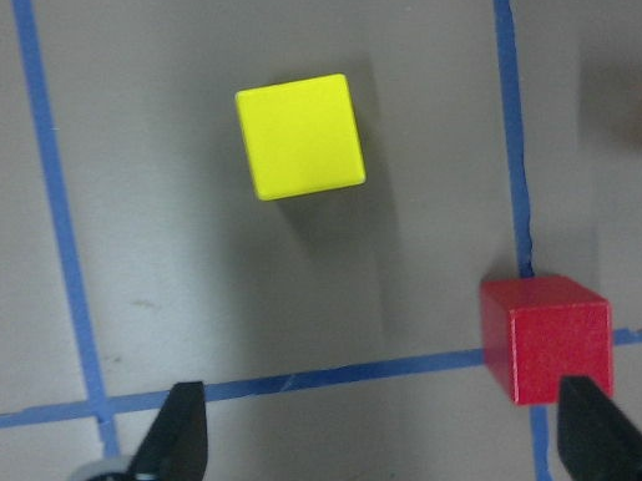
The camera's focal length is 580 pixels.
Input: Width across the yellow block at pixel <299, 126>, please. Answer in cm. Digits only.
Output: 5.4
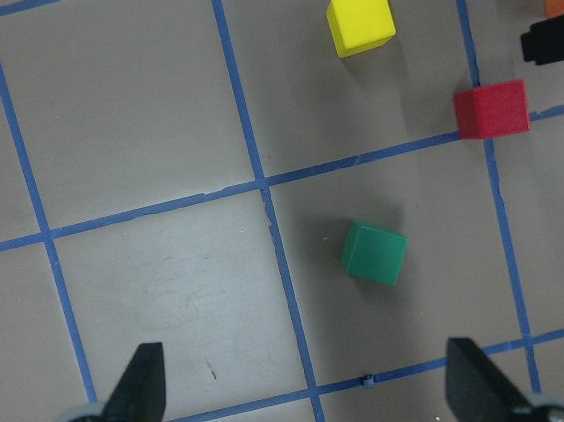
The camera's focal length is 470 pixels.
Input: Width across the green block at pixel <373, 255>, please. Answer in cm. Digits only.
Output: 5.8
